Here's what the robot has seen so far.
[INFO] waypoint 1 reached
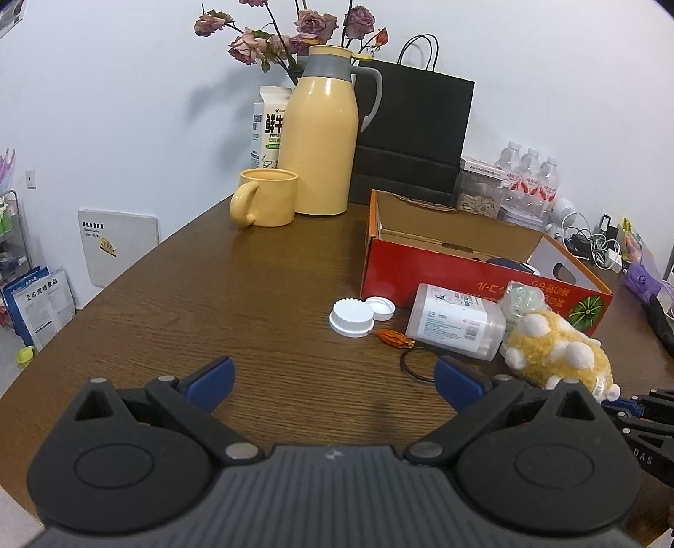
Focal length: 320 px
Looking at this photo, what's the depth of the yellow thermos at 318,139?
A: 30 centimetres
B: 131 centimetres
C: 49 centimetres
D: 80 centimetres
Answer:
C
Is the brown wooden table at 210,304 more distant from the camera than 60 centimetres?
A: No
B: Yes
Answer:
A
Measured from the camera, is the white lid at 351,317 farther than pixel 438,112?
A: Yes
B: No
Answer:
B
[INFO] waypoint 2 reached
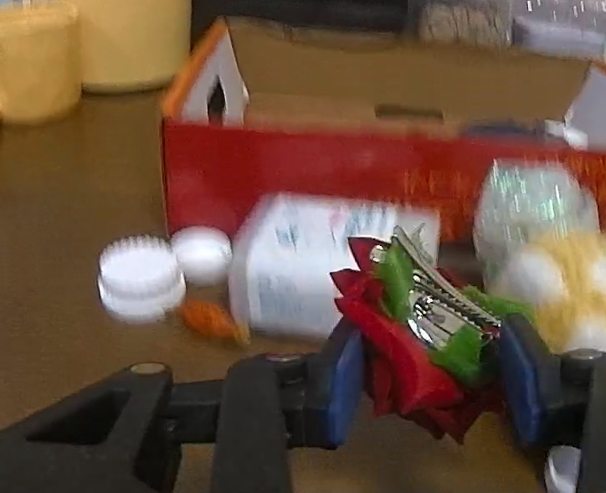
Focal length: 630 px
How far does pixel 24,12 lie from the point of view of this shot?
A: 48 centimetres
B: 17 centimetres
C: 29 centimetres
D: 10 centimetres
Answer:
A
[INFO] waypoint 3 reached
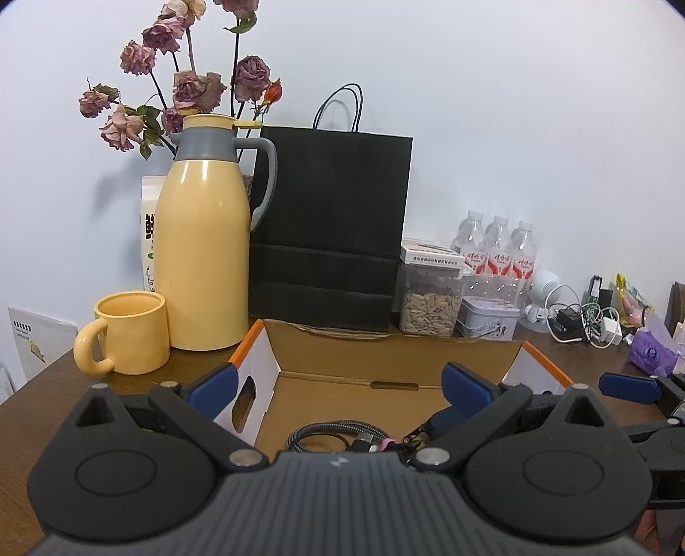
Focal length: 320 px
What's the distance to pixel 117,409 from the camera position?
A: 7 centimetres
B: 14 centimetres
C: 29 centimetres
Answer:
A
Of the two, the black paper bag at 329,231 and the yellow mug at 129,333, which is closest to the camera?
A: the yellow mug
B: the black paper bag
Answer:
A
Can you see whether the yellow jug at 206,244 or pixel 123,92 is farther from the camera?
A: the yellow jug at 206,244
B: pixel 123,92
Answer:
B
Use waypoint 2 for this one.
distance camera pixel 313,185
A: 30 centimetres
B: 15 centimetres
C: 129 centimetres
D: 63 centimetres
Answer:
A
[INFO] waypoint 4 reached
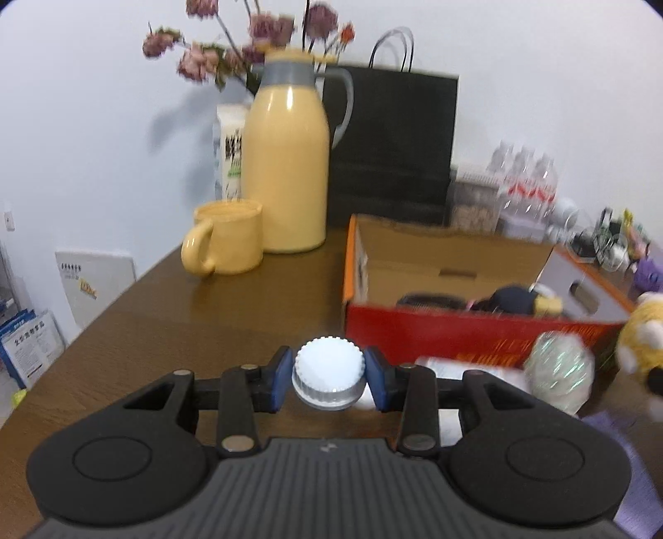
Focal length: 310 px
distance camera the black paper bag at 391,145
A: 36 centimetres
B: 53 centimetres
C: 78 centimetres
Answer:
B
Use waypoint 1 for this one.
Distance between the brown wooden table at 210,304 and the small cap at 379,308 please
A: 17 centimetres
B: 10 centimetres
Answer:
A
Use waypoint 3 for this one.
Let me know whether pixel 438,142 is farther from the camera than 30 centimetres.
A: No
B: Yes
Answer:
B
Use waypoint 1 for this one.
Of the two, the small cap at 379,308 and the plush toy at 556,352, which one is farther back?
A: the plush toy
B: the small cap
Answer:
B
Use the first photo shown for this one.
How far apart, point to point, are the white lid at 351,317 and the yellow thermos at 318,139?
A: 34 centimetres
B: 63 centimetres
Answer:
A
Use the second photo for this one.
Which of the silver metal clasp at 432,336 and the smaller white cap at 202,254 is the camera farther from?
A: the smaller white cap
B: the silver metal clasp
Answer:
A
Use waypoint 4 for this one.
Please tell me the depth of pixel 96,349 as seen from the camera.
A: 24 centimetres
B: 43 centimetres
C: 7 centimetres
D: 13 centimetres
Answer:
A
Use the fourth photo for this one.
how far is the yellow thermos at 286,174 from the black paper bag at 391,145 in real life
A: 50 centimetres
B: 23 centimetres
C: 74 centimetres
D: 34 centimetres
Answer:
B
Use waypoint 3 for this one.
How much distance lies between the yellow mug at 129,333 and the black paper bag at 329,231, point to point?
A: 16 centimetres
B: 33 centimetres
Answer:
B
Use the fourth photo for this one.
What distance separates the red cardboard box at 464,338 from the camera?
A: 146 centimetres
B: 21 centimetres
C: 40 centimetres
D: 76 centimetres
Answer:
B
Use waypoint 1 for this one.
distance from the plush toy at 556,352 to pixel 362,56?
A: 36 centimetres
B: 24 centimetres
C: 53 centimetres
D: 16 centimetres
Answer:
C
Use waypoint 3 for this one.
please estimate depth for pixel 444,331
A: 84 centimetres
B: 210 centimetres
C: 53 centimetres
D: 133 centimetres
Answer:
C
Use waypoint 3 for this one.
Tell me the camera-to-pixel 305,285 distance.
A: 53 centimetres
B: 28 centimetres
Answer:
A
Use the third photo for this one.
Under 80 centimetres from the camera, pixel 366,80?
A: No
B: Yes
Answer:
B
